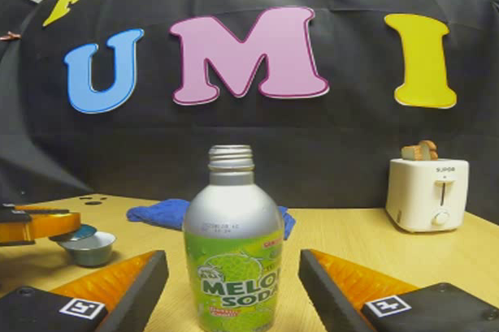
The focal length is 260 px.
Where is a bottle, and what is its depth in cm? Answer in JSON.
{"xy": [232, 243], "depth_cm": 13.8}
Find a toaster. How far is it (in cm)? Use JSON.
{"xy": [428, 193], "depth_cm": 29.3}
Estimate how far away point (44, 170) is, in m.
0.789
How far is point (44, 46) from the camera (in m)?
0.713
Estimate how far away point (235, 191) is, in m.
0.151
